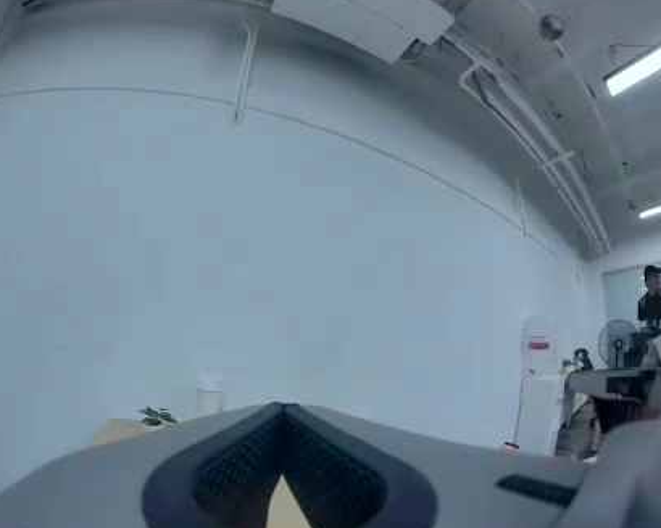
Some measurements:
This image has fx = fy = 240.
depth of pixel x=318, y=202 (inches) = 42.3
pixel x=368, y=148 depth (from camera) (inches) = 52.4
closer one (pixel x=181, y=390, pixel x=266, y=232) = pixel x=181, y=390
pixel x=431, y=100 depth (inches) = 77.6
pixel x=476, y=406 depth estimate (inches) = 51.6
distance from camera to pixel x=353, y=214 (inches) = 45.3
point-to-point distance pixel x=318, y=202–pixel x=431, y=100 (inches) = 69.6
